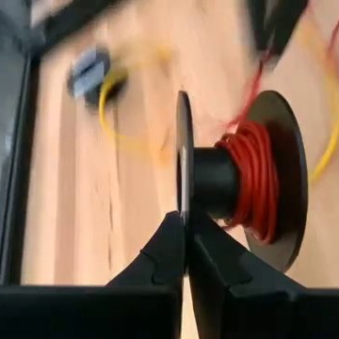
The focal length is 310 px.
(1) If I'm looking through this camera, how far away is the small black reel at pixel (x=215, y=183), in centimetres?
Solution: Approximately 10.9 cm.
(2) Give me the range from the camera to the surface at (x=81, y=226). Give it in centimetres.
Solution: 31.1 cm from the camera.
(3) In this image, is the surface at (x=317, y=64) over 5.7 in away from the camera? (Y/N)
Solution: Y
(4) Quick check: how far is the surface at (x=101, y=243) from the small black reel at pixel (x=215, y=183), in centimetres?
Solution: Around 21.0 cm.
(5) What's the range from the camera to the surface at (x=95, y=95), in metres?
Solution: Close to 0.352 m.
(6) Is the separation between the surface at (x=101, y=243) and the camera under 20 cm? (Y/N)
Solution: N
